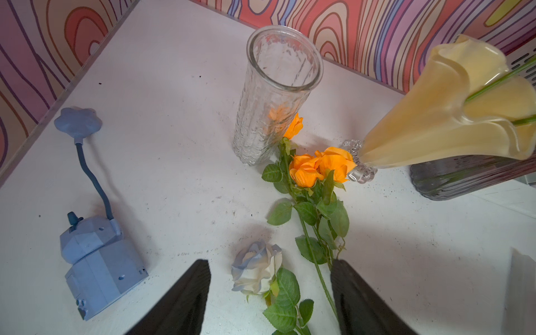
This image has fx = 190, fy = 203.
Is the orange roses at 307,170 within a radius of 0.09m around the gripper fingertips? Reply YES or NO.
NO
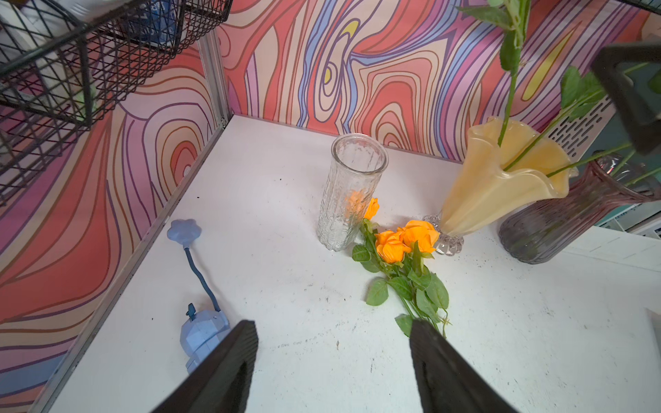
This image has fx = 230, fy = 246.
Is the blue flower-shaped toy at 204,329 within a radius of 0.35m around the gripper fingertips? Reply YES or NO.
YES
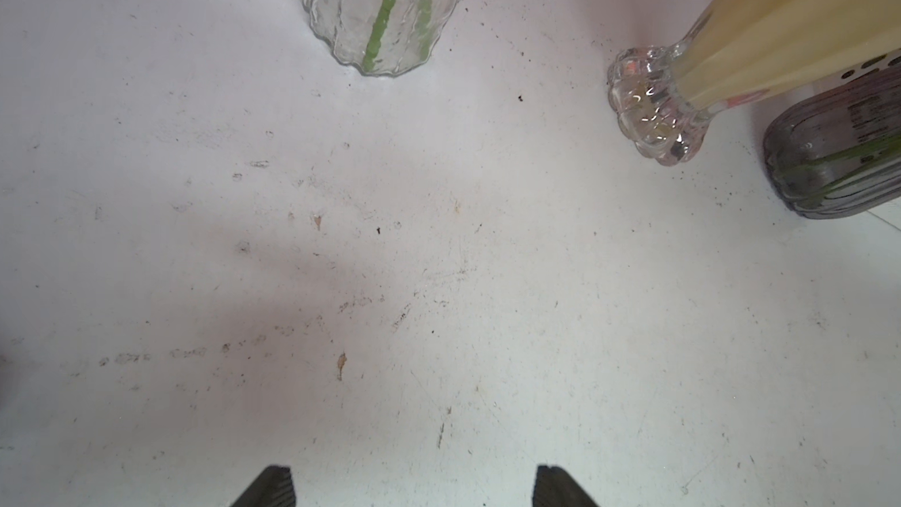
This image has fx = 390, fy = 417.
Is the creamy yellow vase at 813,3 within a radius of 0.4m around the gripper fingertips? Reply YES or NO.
YES
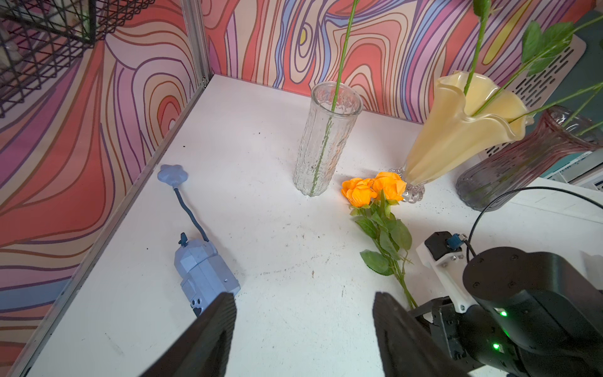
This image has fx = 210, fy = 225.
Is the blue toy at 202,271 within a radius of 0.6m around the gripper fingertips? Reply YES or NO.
YES
